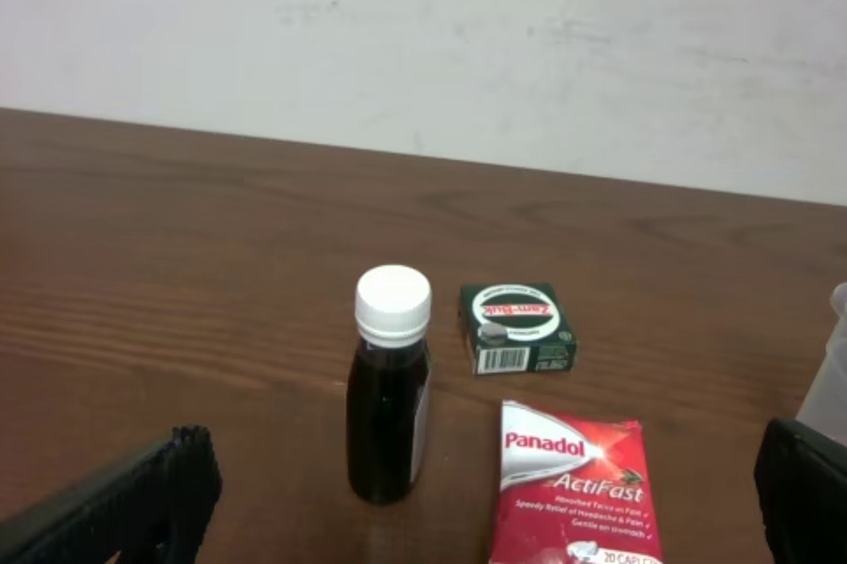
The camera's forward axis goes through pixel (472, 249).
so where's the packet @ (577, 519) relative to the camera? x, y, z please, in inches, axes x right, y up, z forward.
(1.7, -4.4, 9.2)

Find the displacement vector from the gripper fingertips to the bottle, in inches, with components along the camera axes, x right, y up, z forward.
(-1.3, -0.7, 5.3)

